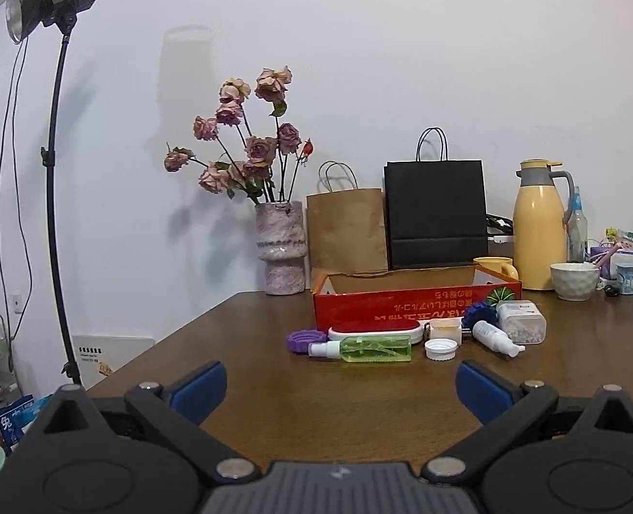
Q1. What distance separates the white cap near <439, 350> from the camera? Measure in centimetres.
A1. 41.0 cm.

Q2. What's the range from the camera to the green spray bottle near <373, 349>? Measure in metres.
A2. It's roughly 0.424 m from the lens.

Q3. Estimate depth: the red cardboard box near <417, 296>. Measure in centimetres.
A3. I'd say 51.5 cm.

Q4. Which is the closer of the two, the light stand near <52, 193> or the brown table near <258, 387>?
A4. Should be the brown table.

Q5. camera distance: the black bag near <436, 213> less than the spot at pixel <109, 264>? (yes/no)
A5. Yes

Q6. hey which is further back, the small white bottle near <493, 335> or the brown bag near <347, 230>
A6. It would be the brown bag.

